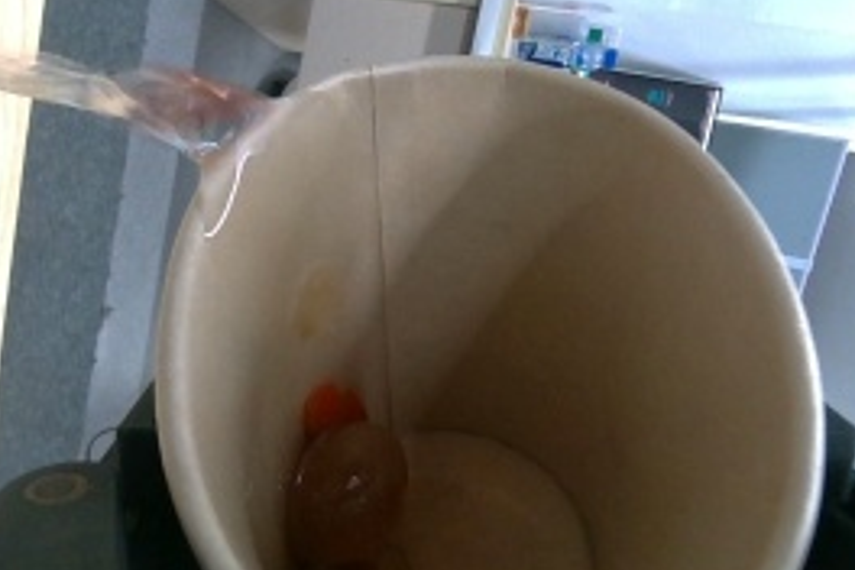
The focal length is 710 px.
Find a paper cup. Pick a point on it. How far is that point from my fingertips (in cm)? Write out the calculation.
Where the fingertips would meet: at (448, 364), depth ≈ 11.2 cm
Paper cup: at (487, 254), depth ≈ 12.2 cm
Forward = object depth - fingertip depth = 12.2 - 11.2 = 1.0 cm
Right of the fingertips ≈ 0.8 cm
Down from the fingertips ≈ -1.8 cm
Total distance = √(forward² + right² + down²) = √(1.0² + 0.8² + (-1.8)²) = 2.2 cm
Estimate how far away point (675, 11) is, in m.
1.301
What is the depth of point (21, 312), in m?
1.311
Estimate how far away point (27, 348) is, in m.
1.351
